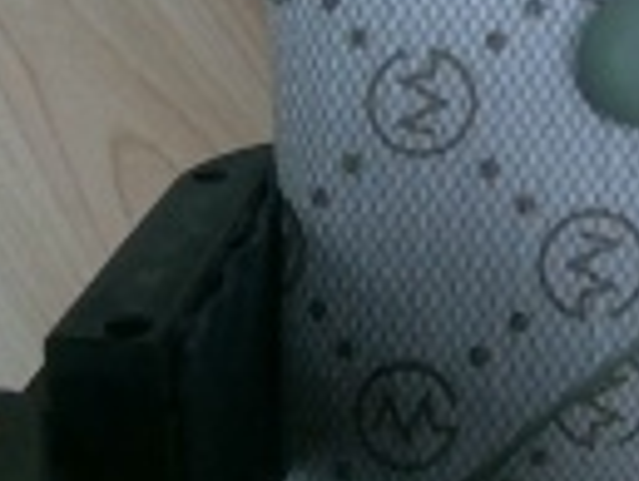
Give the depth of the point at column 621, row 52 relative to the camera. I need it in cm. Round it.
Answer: 7
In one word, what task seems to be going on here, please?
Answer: Grasping
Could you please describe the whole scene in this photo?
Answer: A light grey, textured fabric-like item printed with dark circular logos and small dots fills much of the view, with a rounded green shape at the upper right. A black gripper part reaches in from the lower left, and a light wood-grain surface is visible behind it at the upper left.
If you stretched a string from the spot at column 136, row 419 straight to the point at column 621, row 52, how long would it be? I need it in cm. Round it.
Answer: 4
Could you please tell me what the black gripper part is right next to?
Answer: The patterned grey material
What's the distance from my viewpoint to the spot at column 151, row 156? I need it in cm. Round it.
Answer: 21
